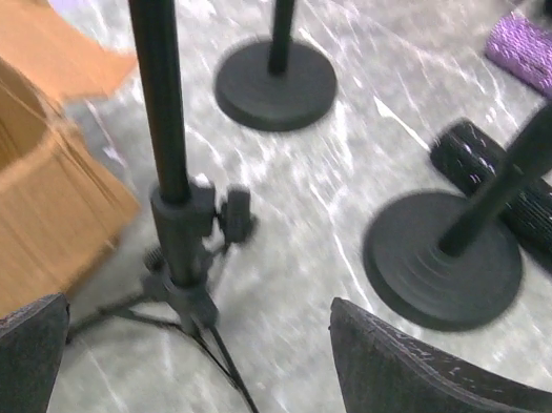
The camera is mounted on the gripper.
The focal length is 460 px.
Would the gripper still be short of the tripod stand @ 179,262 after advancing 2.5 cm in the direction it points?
Yes
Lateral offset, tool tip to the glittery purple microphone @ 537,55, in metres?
0.281 m to the right
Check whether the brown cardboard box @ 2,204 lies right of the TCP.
No
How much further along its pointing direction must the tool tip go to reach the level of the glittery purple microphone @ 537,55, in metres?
Around 0.301 m
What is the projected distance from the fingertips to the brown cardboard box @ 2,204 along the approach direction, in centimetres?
Around 6.4 cm
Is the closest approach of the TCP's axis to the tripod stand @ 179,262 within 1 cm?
No
